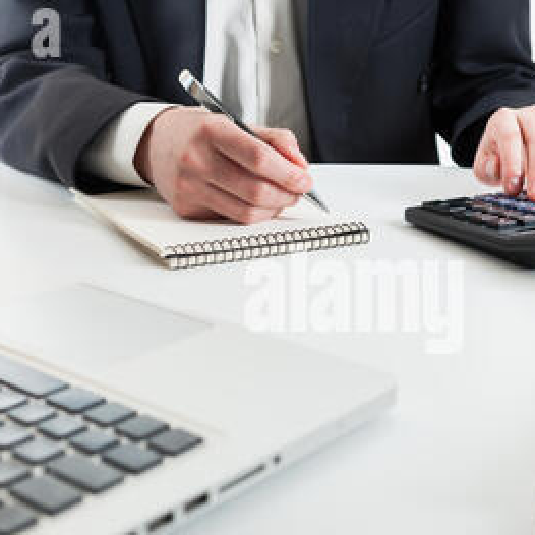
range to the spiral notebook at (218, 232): 740 mm
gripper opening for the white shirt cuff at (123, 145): 57 mm
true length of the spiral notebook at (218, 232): 176 mm
